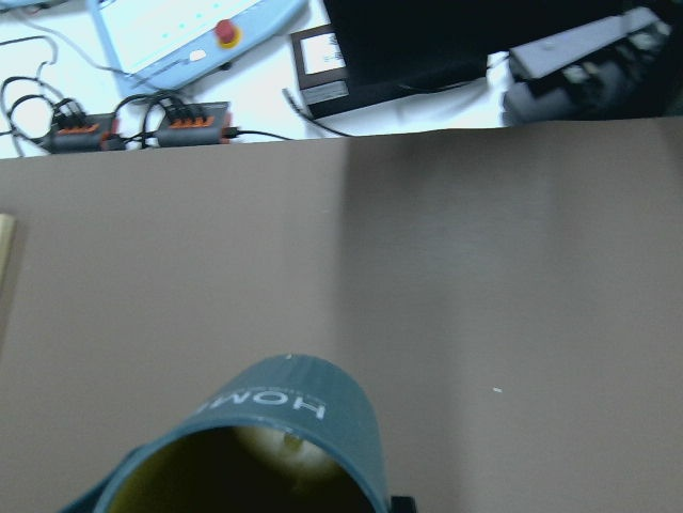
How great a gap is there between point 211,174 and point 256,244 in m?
0.10

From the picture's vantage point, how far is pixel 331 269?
18.42 inches

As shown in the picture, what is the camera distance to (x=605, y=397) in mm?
396

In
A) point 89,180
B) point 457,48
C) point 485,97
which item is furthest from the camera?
point 485,97

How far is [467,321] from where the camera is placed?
43.0 centimetres

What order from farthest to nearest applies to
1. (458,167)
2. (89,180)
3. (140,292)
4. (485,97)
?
(485,97), (89,180), (140,292), (458,167)

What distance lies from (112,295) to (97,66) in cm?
40.5

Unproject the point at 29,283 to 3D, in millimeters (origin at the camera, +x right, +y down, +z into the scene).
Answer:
(-339, 31, 533)

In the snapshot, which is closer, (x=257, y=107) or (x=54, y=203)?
(x=54, y=203)

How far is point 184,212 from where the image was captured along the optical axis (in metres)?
0.52

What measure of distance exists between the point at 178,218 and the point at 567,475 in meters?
0.43

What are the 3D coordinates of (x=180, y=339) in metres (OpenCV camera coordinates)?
(-0.158, 0.082, 0.482)

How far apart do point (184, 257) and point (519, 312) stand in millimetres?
327

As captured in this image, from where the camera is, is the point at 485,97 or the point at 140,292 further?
the point at 485,97

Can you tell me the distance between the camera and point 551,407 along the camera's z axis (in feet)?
1.32

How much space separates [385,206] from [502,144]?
0.406 ft

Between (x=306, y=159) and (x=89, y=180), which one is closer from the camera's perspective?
(x=306, y=159)

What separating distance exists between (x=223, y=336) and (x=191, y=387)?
5.6 centimetres

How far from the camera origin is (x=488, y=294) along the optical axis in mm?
432

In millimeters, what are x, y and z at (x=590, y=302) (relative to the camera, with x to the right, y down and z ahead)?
(208, 40, 414)

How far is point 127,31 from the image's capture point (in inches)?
27.79

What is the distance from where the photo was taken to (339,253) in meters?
0.47

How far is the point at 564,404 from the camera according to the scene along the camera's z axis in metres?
0.40
